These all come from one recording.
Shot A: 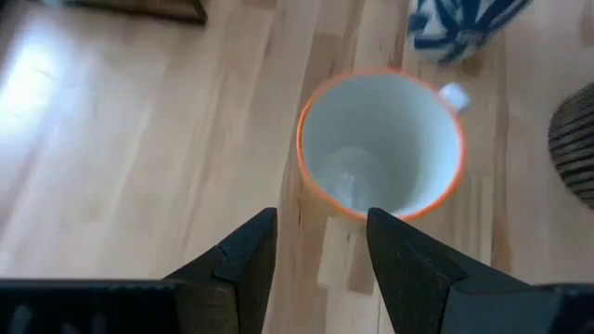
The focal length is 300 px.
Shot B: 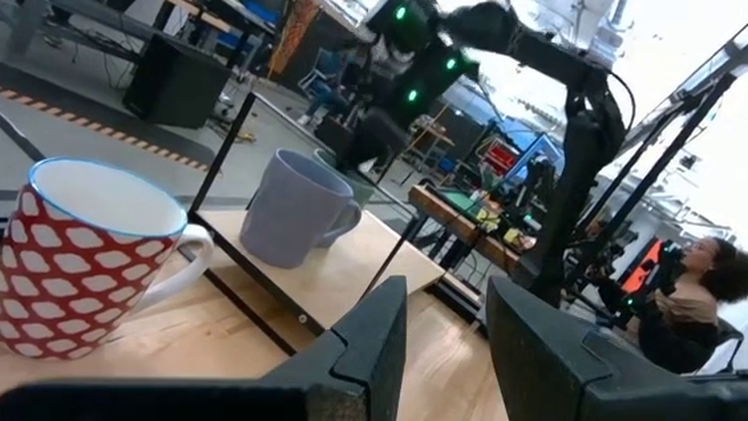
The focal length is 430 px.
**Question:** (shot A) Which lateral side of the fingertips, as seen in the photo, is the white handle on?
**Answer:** Right

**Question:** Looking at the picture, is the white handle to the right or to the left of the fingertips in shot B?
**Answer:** Left

